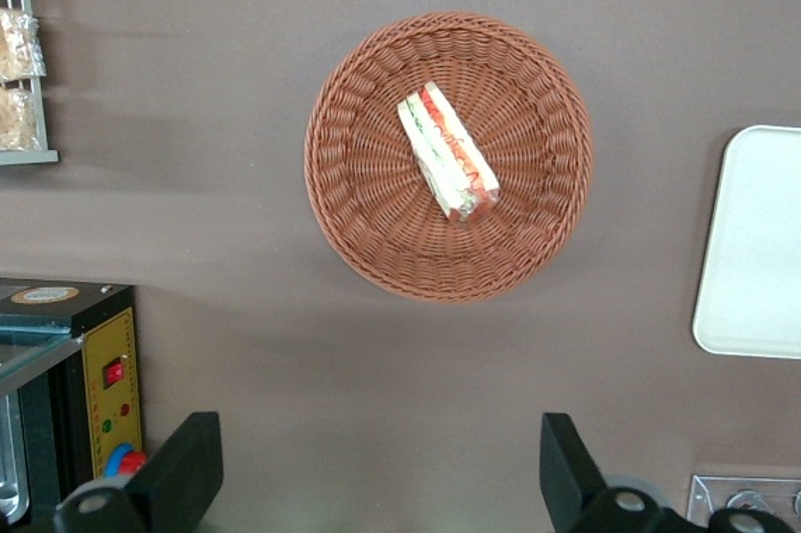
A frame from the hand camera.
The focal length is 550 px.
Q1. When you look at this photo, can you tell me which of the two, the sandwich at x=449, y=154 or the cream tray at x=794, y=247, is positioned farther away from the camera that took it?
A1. cream tray

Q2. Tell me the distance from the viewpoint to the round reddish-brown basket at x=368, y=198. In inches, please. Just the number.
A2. 23.9

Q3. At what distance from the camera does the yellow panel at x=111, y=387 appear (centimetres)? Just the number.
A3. 59.0

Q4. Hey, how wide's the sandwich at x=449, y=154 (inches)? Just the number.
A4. 2.2

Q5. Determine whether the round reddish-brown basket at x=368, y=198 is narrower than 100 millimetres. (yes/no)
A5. no

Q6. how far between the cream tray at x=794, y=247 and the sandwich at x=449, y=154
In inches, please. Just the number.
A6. 16.6

